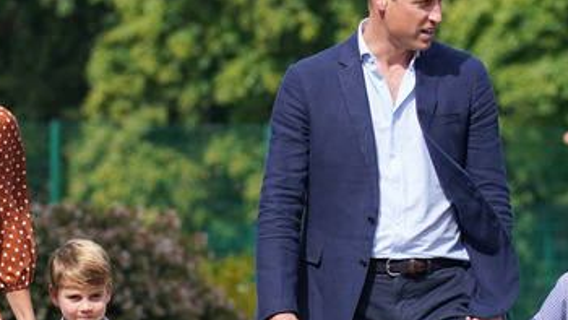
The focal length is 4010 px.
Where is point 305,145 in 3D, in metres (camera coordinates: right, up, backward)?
(0.07, 0.04, -12.04)

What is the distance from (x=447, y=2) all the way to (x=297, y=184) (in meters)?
43.3

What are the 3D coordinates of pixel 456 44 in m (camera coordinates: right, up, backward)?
(2.21, 1.47, -51.43)

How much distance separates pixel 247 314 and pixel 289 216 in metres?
16.2

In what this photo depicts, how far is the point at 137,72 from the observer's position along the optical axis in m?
56.5

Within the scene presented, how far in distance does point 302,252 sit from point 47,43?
48368 mm

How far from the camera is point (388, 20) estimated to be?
11891mm

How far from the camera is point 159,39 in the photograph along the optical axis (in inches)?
2228

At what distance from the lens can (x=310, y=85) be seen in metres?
12.0

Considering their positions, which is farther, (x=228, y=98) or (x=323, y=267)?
(x=228, y=98)

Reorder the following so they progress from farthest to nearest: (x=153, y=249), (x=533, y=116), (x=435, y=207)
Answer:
(x=533, y=116), (x=153, y=249), (x=435, y=207)

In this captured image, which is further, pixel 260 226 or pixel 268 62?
pixel 268 62

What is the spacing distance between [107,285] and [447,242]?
1269mm

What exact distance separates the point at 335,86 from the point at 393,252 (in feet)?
1.82

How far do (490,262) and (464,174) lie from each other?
27cm

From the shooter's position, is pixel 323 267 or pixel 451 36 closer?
pixel 323 267

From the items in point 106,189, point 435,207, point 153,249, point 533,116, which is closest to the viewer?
point 435,207

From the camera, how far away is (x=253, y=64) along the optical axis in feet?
183

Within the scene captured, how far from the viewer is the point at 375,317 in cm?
1178

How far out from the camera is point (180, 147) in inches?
1375

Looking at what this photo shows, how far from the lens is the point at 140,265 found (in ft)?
82.6

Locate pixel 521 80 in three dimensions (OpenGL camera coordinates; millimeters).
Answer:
(2969, 993, -50237)

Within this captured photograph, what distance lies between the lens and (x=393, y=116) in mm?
11970
